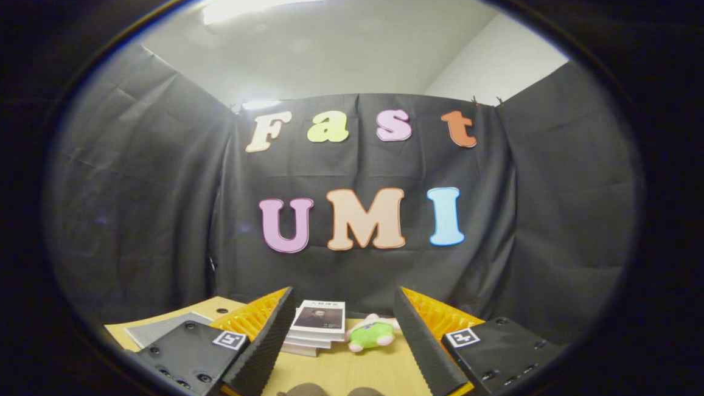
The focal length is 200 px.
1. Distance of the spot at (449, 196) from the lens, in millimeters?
914mm
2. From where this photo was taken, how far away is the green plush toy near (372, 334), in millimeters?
428mm
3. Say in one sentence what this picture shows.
The picture shows a gripper's two fingers over a table holding a few objects, with colorful letters on a black curtain behind.
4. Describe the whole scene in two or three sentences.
A fisheye view looks past two black and orange gripper fingers at a light wooden table with a stack of books or boxes and a small soft toy on it. Behind the table hang black curtains with colorful letters spelling "Fast UMI". A pale ceiling with bright lights shows at the top.
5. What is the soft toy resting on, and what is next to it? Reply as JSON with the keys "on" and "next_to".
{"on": "wooden table", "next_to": "stack of books or boxes"}
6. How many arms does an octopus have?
An octopus has eight arms.
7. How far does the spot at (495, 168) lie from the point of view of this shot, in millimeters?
924mm
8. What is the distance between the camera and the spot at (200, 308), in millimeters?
548mm
